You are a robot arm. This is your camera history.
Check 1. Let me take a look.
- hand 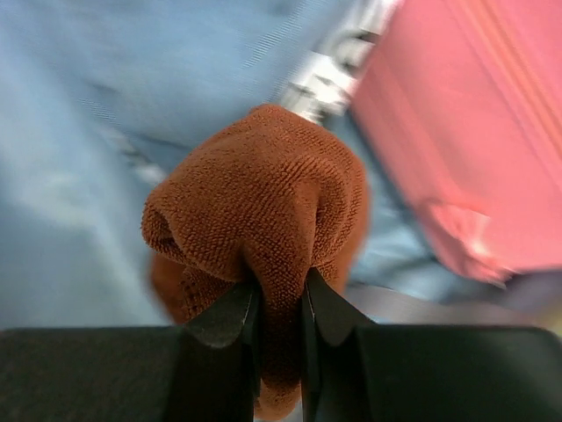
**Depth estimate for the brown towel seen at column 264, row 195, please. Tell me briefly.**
Maybe 10.4 cm.

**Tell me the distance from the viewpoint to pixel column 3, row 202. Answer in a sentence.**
I'd say 22.1 cm.

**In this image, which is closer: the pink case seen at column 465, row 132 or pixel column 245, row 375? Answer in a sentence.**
Pixel column 245, row 375 is nearer the lens.

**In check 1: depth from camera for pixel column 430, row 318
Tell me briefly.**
About 22.8 cm from the camera.

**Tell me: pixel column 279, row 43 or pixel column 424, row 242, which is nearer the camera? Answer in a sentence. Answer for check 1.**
Pretty sure it's pixel column 279, row 43.

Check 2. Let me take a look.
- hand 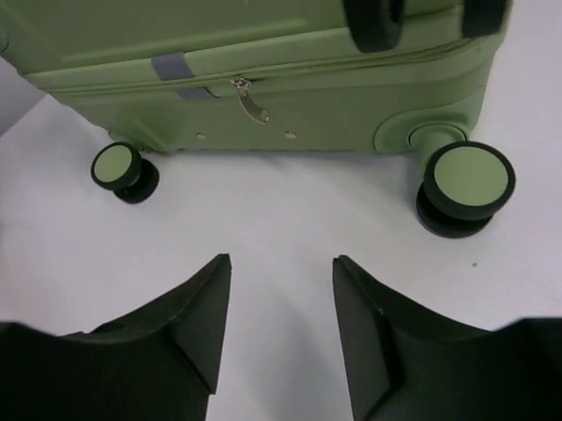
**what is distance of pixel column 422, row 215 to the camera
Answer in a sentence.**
I'd say 26.1 cm.

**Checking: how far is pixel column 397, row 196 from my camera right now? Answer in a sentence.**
It's 28.6 cm away.

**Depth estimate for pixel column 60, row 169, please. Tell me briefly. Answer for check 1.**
22.9 cm from the camera.

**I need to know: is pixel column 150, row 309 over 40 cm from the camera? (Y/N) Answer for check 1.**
N.

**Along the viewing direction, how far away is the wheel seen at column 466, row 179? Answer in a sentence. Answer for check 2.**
The depth is 22.1 cm.

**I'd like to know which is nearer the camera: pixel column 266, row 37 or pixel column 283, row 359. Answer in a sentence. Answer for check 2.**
It's pixel column 266, row 37.

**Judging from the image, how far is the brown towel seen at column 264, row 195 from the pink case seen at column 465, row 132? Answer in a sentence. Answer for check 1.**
That's roughly 13.2 cm.

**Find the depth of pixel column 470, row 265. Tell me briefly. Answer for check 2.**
24.3 cm from the camera.

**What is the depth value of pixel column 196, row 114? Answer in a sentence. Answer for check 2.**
Its depth is about 29.6 cm.

